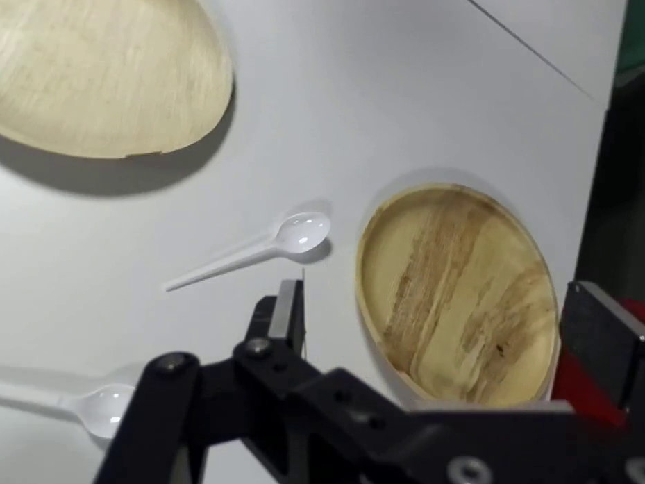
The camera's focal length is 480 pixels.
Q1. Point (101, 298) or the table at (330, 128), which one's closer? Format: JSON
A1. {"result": "point (101, 298)"}

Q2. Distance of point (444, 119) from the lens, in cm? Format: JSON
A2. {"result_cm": 60.5}

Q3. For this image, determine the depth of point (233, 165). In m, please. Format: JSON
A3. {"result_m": 0.470}

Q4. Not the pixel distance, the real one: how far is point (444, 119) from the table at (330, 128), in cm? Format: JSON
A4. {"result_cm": 16.9}

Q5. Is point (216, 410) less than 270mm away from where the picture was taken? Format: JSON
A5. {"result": true}

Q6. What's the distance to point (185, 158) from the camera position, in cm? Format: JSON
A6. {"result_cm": 45.3}

